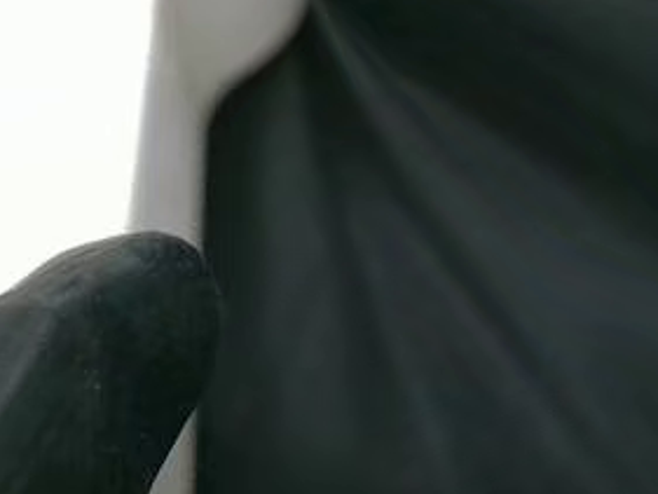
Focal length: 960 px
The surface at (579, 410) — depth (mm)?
Its depth is about 142 mm.
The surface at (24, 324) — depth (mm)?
75 mm or so.
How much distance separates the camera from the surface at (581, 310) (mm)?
Maybe 150 mm.
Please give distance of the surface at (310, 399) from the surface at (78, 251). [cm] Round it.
I get 6 cm.
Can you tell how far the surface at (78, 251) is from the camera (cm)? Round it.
Around 9 cm.
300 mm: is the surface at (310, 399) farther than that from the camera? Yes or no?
no
